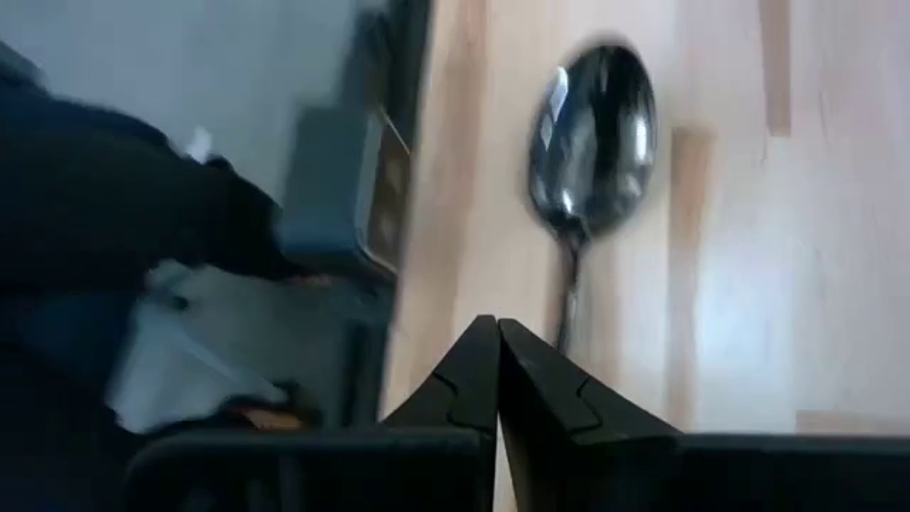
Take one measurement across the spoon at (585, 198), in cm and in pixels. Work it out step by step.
Physical size ≈ 3.7 cm
Edges: (530, 184), (633, 210)
Apparent size = √((633 - 530)² + (210 - 184)²) = 106 px
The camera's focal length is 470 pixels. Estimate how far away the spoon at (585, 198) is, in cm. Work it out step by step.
Depth = focal length · physical size / apparent size = 470 · 3.7 / 106 = 16.4 cm
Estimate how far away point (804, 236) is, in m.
0.17
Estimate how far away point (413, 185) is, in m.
0.18
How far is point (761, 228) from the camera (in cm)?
16.7
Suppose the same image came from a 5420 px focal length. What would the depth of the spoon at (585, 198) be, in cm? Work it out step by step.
Depth = focal length · physical size / apparent size = 5420 · 3.7 / 106 = 189.2 cm
